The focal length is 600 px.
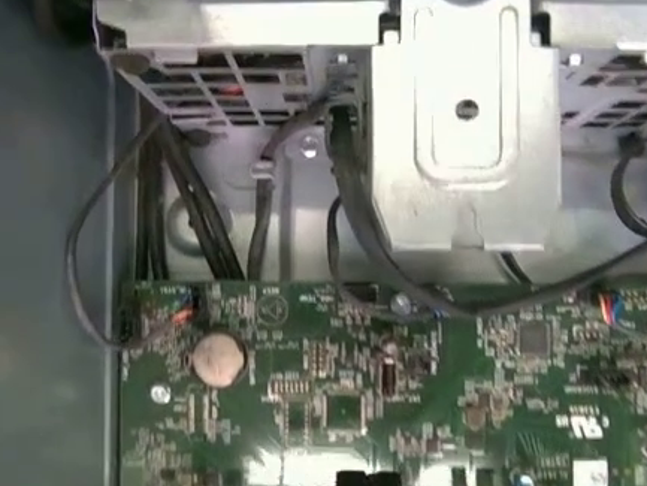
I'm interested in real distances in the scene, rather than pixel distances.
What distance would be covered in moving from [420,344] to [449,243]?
88 millimetres

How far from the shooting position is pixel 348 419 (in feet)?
0.752

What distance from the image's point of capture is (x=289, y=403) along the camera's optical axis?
23.0cm

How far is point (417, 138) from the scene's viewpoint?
0.152m

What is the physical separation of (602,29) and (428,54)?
47 millimetres

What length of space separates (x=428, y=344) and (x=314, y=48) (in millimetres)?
124

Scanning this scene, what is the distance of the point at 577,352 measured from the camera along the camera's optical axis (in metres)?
0.229

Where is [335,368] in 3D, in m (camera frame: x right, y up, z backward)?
(0.005, -0.049, -0.230)

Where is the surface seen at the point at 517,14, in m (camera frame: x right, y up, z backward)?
(0.050, 0.059, -0.153)

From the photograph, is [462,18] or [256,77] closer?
[462,18]

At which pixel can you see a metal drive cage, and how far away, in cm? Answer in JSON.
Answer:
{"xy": [463, 93], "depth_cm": 15.2}

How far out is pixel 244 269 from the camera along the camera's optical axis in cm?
24.9

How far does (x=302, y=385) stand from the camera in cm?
23.0

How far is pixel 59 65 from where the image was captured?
0.187m

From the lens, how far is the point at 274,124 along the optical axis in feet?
0.788

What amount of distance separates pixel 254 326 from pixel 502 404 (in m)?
0.101

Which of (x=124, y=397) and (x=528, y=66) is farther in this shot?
(x=124, y=397)

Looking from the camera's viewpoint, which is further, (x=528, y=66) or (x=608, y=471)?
(x=608, y=471)
